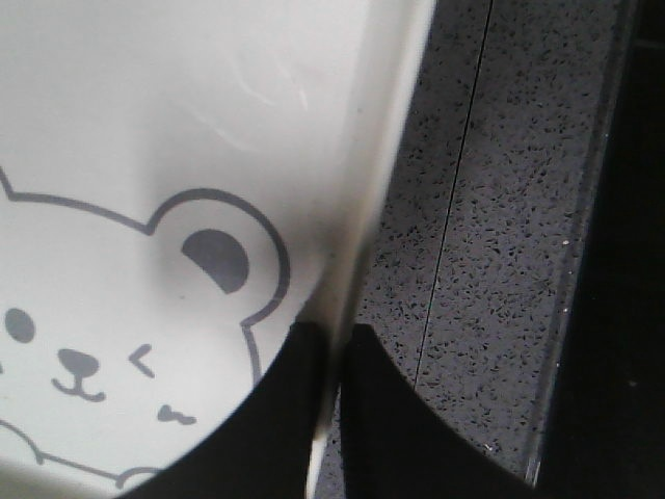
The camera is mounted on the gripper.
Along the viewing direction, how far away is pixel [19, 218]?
The camera is 12.9 cm from pixel [19, 218].
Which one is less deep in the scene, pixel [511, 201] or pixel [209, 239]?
Pixel [209, 239] sits closer.
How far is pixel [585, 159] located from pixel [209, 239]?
Close to 18.6 cm.
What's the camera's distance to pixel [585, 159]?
Around 23.6 cm.
